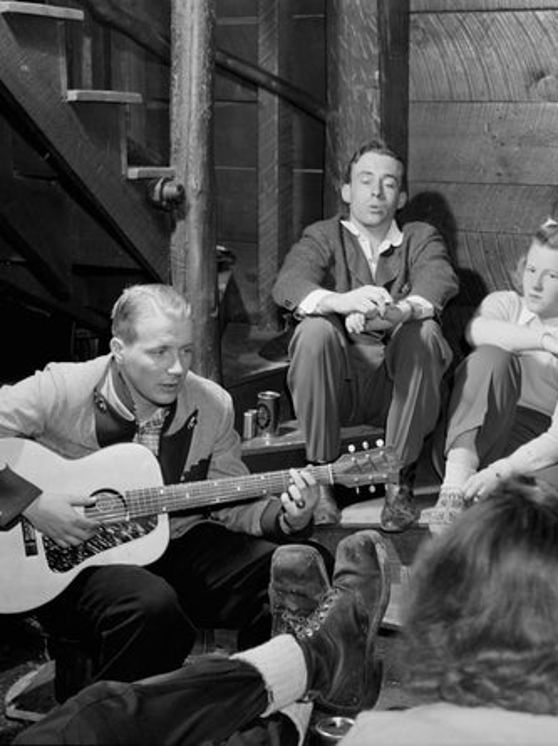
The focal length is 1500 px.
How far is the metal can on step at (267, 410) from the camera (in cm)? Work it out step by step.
Edges: (269, 390), (267, 437)
Actual size ≈ 14.0 cm
Size in the image = √((269 − 267)² + (437 − 390)²) = 47 px
Depth = focal length × actual size ÷ size in the image = 1500 × 14.0 ÷ 47 = 446.8 cm
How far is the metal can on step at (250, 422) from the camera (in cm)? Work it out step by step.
Edges: (250, 408), (250, 440)
Actual size ≈ 9.5 cm
Size in the image = 440 − 408 = 32 px
Depth = focal length × actual size ÷ size in the image = 1500 × 9.5 ÷ 32 = 445.3 cm
